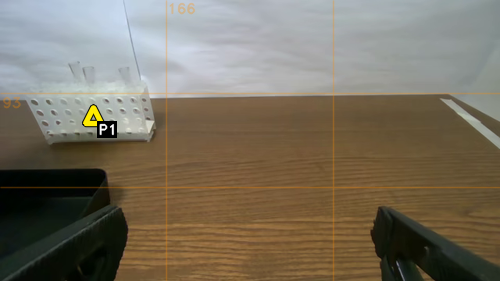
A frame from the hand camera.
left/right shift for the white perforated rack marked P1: left by 282 mm
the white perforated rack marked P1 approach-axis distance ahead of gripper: 294 mm
